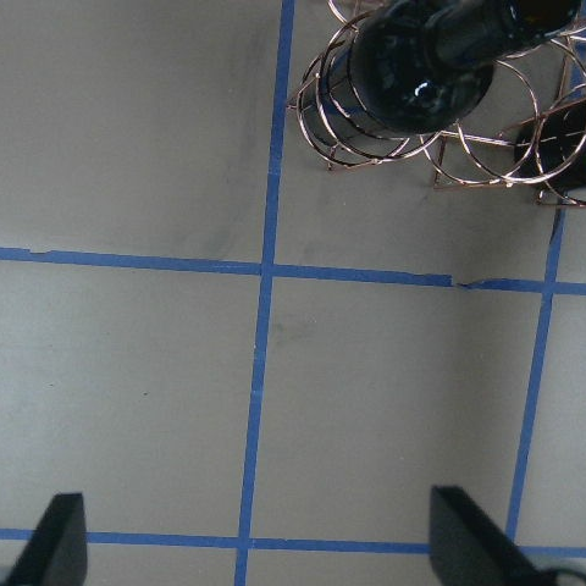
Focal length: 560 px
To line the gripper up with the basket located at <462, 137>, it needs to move 150 millimetres right.
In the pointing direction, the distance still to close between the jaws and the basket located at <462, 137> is 218 millimetres.
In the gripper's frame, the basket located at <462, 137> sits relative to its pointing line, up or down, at 140 millimetres up.
